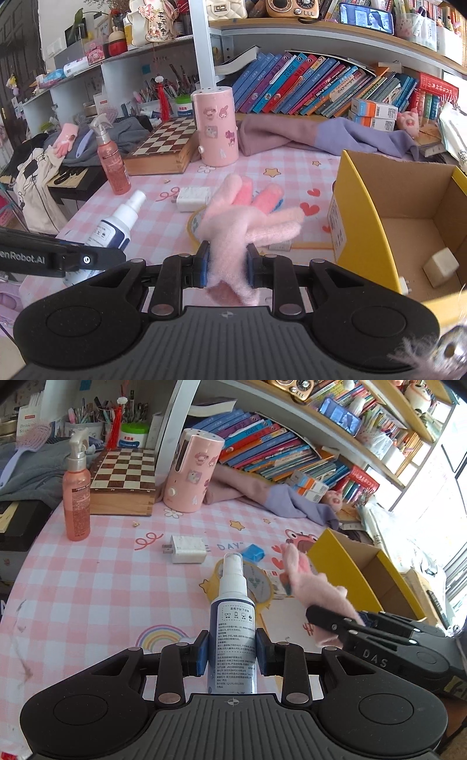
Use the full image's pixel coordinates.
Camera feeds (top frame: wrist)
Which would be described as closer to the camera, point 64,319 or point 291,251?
point 64,319

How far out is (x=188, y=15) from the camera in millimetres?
503

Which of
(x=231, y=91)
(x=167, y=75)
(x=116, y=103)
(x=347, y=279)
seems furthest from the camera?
(x=167, y=75)

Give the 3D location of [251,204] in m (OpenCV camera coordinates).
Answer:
(0.022, 0.009, 0.182)

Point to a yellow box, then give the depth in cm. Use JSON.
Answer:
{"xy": [364, 210], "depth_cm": 18.0}

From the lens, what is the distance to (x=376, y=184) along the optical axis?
26.8 cm

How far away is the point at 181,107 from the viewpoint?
2.204ft

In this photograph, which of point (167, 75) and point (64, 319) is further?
point (167, 75)

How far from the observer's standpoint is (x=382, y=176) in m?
0.257

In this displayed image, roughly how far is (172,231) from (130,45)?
2.069ft

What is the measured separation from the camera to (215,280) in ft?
0.365

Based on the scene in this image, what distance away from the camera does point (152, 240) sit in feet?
1.056

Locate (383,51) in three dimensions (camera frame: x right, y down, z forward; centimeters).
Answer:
(54.7, -49.9, 48.1)

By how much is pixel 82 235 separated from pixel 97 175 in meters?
0.202

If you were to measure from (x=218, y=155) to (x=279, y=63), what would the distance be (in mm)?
348

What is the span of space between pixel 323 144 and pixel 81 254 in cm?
51.6

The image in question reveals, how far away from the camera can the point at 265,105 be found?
24.37 inches

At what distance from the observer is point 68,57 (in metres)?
0.755
